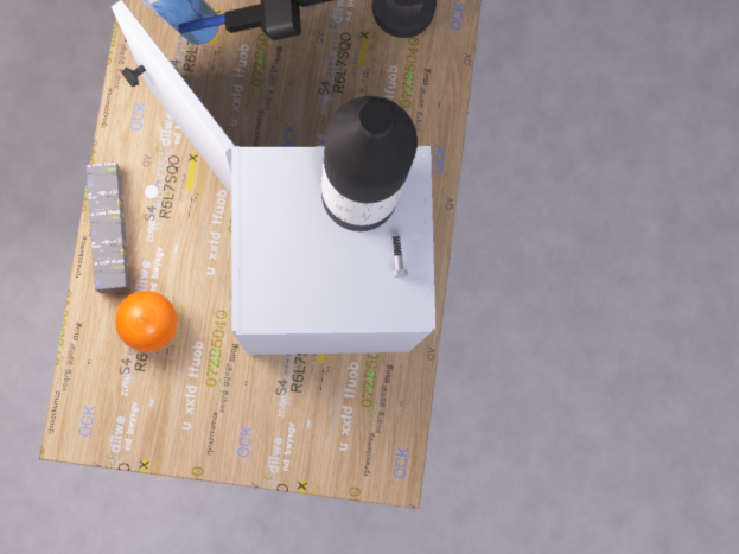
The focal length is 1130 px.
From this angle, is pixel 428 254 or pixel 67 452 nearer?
pixel 428 254

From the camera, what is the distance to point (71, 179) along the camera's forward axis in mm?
2485

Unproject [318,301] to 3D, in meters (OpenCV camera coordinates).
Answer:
(-0.058, 0.028, 1.278)

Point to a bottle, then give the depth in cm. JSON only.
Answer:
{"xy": [367, 161], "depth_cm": 103.6}

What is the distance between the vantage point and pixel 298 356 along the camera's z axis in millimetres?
1563

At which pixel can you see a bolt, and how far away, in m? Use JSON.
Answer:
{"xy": [397, 258], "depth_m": 1.278}

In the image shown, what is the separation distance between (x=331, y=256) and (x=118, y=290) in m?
0.399

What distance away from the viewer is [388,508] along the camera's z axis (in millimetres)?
2421

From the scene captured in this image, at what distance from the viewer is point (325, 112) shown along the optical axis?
161.5 centimetres

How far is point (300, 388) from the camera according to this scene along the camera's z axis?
1.557 metres

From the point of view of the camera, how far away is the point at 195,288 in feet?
5.147

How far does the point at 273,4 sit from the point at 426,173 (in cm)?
28.2

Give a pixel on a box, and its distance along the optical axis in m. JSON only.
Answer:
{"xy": [107, 228], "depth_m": 1.535}

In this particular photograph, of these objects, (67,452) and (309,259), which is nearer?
(309,259)

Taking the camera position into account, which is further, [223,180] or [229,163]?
[223,180]

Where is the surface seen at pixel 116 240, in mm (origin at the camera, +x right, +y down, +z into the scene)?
(-342, -50, 1534)

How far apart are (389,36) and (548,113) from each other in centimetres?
100.5

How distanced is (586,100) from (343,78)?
1.098 meters

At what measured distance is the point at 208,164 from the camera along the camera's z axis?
1589mm

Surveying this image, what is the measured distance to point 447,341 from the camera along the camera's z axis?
2480 millimetres
